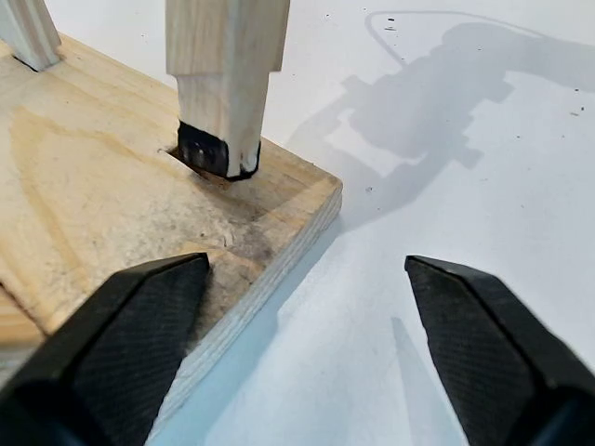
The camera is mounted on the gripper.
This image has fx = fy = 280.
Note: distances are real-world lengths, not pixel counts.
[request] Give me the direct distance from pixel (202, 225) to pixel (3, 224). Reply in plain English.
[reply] The 3D distance between pixel (202, 225) and pixel (3, 224) comes to 6.8 centimeters.
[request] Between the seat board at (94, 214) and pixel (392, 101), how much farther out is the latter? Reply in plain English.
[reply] Subtracting the depth of the seat board at (94, 214) from that of pixel (392, 101) gives 7.7 centimeters.
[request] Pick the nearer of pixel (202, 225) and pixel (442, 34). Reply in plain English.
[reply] In the depth comparison of pixel (202, 225) and pixel (442, 34), the closer one is pixel (202, 225).
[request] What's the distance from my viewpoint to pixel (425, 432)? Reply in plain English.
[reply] The estimated depth of pixel (425, 432) from the camera is 9.3 centimeters.
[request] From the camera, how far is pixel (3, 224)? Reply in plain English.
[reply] Looking through the camera, pixel (3, 224) is about 9.8 centimeters away.
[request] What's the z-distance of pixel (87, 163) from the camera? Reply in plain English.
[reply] Pixel (87, 163) appears at a camera distance of 11.9 centimeters.
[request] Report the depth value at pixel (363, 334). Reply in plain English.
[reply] From the look of it, pixel (363, 334) is 10.9 centimeters from the camera.
